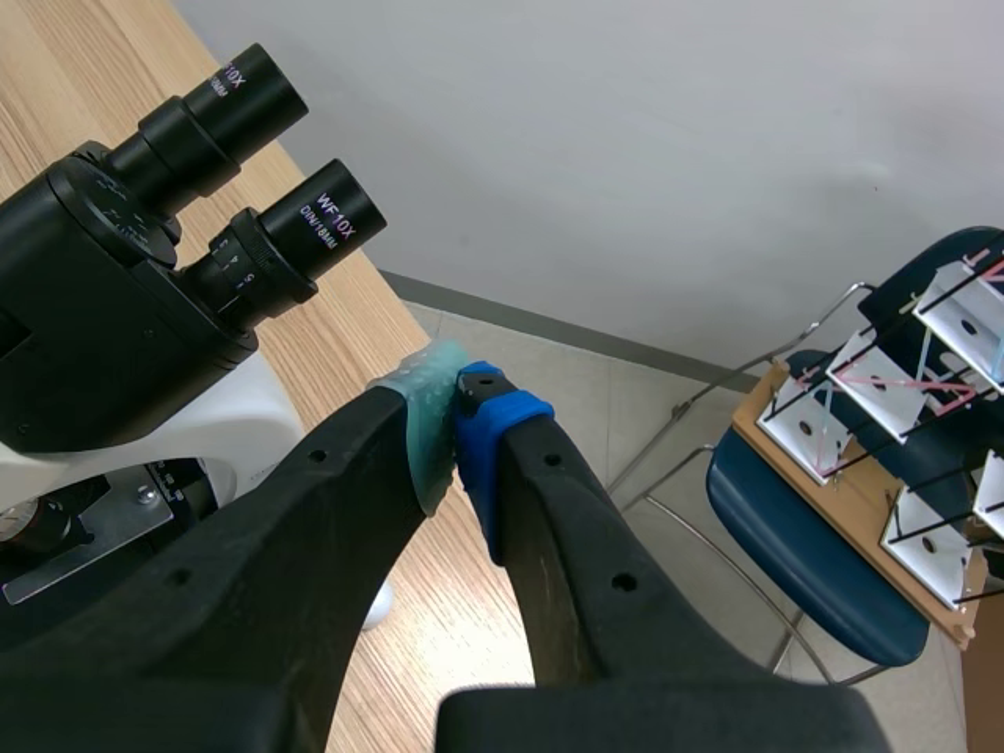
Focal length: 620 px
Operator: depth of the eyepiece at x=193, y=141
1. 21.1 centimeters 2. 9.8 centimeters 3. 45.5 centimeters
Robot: 1.
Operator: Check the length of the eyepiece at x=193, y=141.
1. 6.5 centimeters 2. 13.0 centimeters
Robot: 1.
